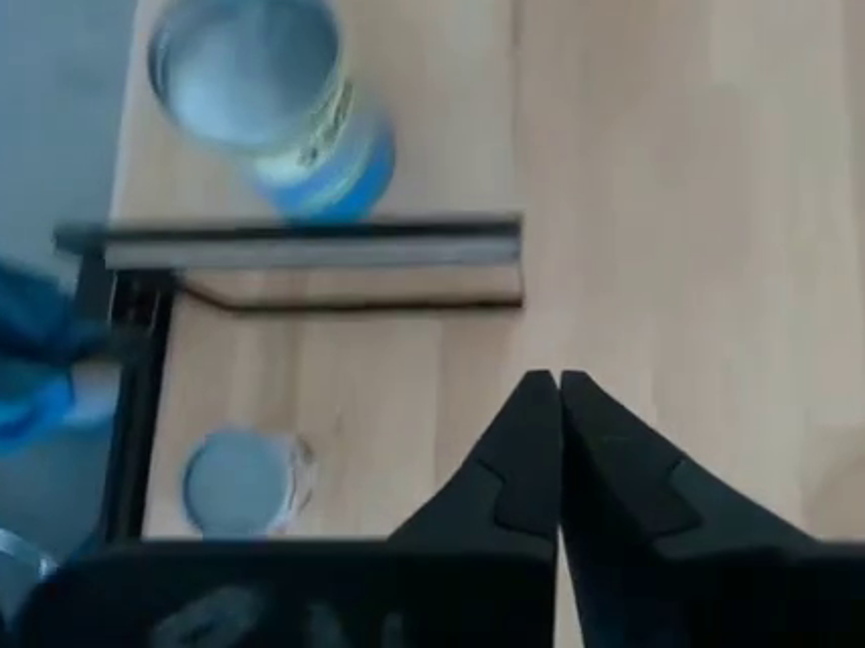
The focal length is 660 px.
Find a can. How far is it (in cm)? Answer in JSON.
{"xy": [258, 90], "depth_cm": 22.2}
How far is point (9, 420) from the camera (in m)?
1.081
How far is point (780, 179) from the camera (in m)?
0.458
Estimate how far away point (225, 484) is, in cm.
38.3
